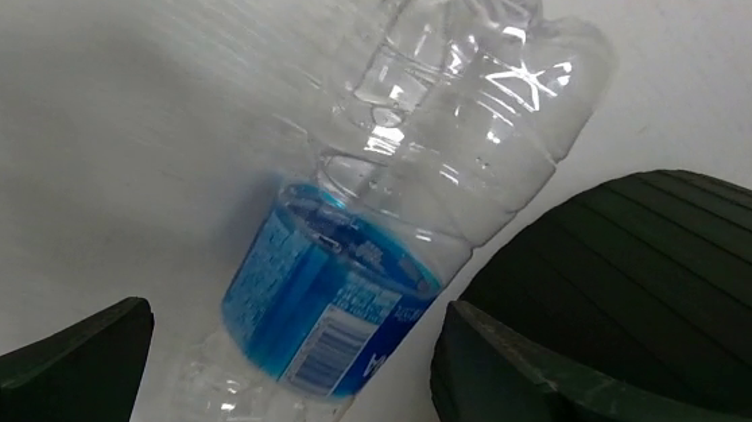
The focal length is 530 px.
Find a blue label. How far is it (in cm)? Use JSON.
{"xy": [325, 297], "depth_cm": 14.6}
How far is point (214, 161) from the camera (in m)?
0.175
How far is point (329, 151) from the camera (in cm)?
18.3
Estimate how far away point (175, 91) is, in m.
0.160
